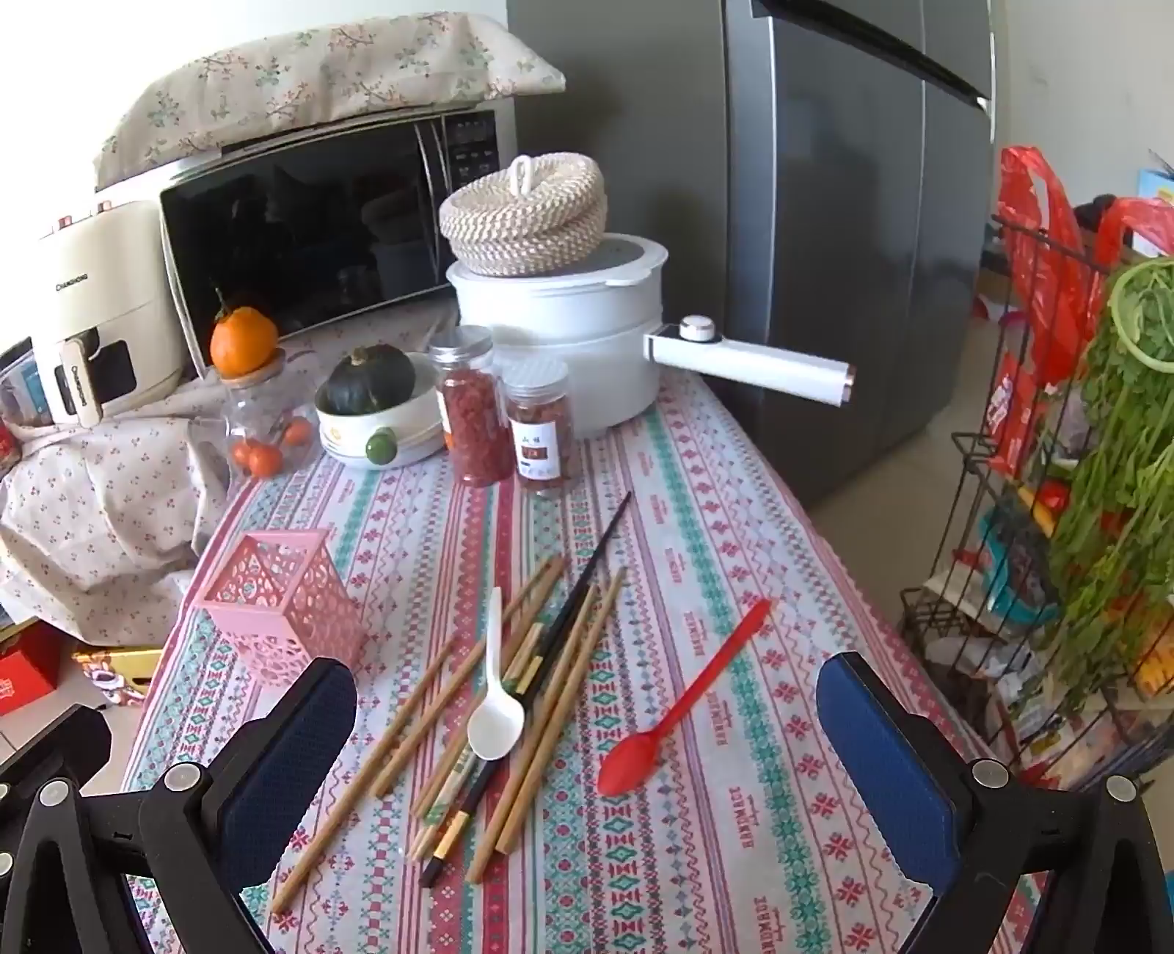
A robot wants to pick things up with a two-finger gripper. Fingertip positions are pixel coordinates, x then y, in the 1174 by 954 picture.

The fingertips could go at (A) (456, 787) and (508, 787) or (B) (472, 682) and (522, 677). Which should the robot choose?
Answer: B

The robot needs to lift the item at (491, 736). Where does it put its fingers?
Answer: [[473, 677], [519, 677]]

